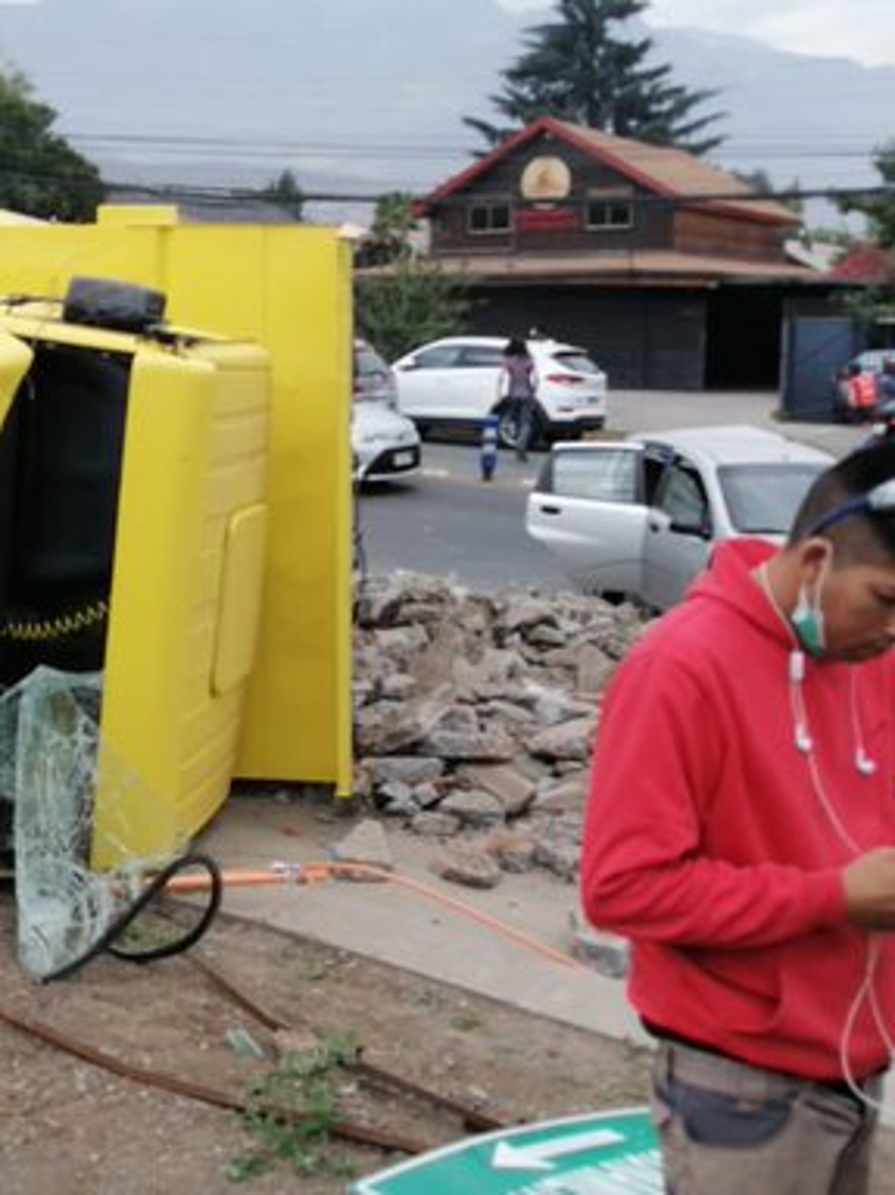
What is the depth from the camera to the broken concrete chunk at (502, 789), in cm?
732.8
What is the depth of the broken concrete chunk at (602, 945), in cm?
545.3
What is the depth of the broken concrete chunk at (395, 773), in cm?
729.3
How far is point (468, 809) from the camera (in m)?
7.109
